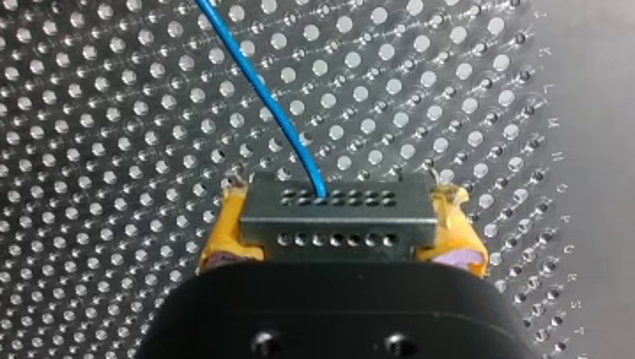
Q: Need depth of the perforated table at column 96, row 175 from the camera. Reply in plain English.
A: About 369 millimetres.
Q: What's the difference between how far pixel column 9, row 287 is and how far pixel column 595, row 255 is from the camera? Reply in plain English.
A: 102 millimetres more distance.
Q: how far is pixel column 556, row 262 from the perforated table at column 96, row 175 in real life
Reply in plain English.
A: Approximately 307 millimetres.
Q: Depth estimate for pixel column 526, row 244, please. Reply in plain English.
A: Maybe 326 millimetres.
Q: What is the Euclidean distance between pixel column 602, row 68 and pixel column 9, row 287? Reply in plain English.
A: ~440 millimetres
Q: What's the distance to pixel column 556, row 262 from the camera position? Reply in plain English.
A: 326 millimetres or so.
